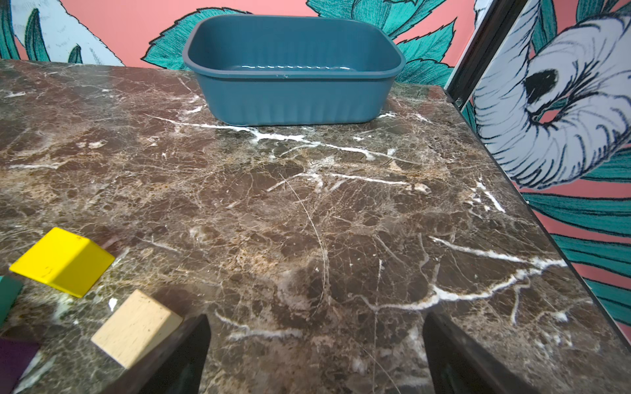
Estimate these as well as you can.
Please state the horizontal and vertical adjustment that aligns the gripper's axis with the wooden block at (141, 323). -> 0.100 metres to the left and 0.028 metres down
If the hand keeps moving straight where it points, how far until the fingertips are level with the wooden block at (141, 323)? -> 0.022 metres
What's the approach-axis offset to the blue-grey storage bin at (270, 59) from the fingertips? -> 0.330 metres
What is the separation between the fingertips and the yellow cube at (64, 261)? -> 0.160 metres
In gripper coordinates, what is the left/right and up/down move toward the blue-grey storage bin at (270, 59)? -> 0.068 metres to the left and 0.120 metres up
